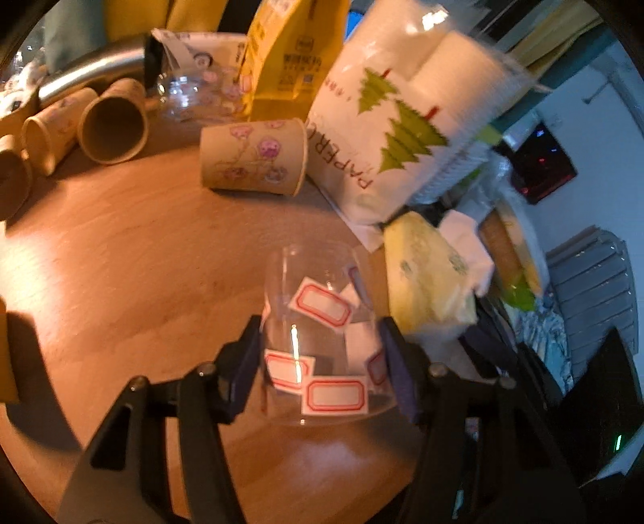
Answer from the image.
### Along the viewing direction, how far away is the yellow pouch @ (290, 52)? Roughly is fine.
About 192 millimeters

### Compared to the wooden table @ (141, 261), how much farther from the lens is the point at (482, 304)? Roughly is fine.
About 115 millimeters

### Not the pixel distance, the real one: how far is the wooden table @ (141, 261) from the yellow pouch @ (290, 52)? Roughly is fine.
About 248 millimeters

